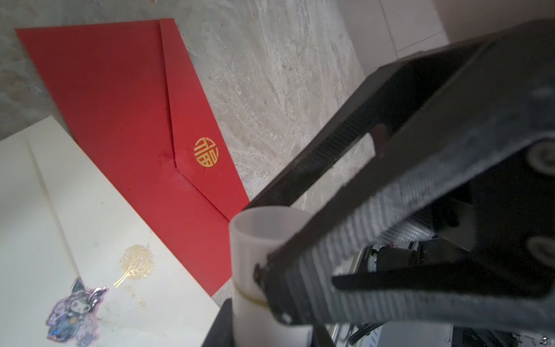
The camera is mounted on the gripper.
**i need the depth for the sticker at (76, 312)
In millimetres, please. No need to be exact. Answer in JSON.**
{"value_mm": 146}

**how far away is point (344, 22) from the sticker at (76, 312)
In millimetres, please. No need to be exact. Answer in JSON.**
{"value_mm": 526}

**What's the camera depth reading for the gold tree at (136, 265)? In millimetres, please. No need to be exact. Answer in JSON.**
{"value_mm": 171}

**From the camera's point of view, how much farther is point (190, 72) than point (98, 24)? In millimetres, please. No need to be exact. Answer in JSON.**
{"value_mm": 48}

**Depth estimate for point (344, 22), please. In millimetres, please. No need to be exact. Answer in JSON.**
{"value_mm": 457}

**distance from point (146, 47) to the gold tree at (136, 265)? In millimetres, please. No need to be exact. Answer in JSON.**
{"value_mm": 160}

